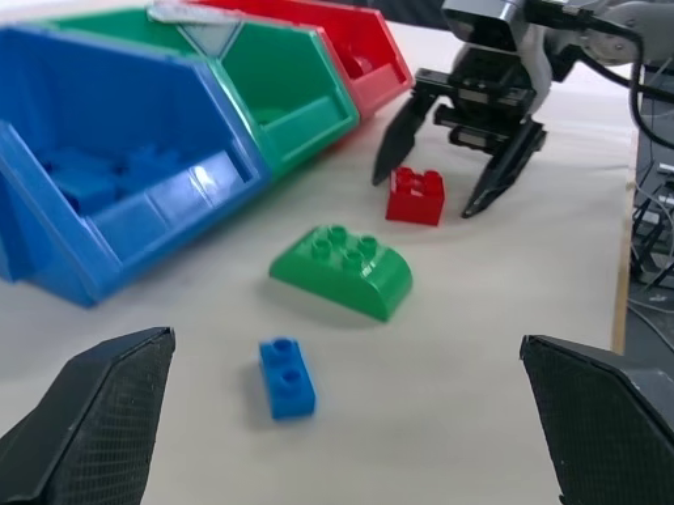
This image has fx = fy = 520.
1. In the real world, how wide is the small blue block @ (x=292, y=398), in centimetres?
1.6 centimetres.
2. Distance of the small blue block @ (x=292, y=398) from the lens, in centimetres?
18.9 centimetres.
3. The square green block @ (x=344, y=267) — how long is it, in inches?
2.3 inches.
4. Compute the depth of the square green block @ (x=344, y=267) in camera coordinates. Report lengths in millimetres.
239 millimetres.
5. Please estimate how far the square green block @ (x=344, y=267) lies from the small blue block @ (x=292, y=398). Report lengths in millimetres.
76 millimetres.
